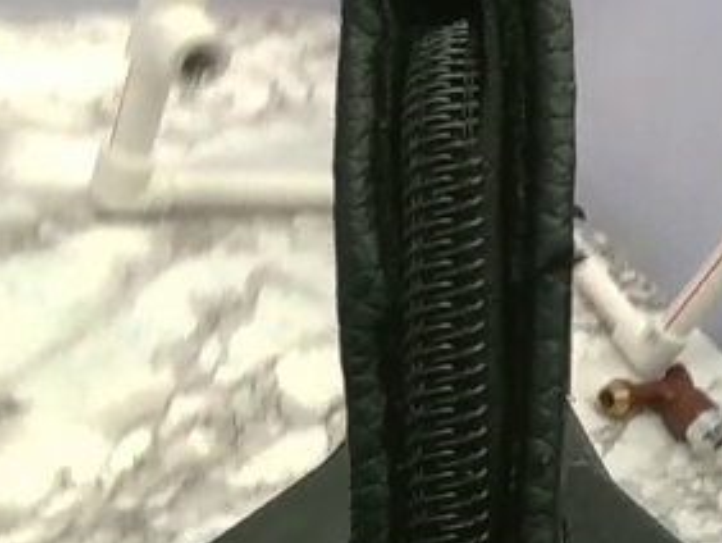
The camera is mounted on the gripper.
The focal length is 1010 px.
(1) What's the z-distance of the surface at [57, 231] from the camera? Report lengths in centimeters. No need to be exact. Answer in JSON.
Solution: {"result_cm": 64}
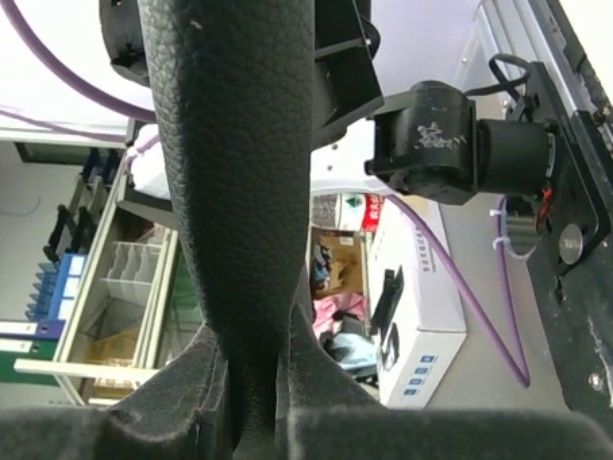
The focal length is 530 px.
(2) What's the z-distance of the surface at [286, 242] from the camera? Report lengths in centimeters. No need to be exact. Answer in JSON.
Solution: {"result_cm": 9}
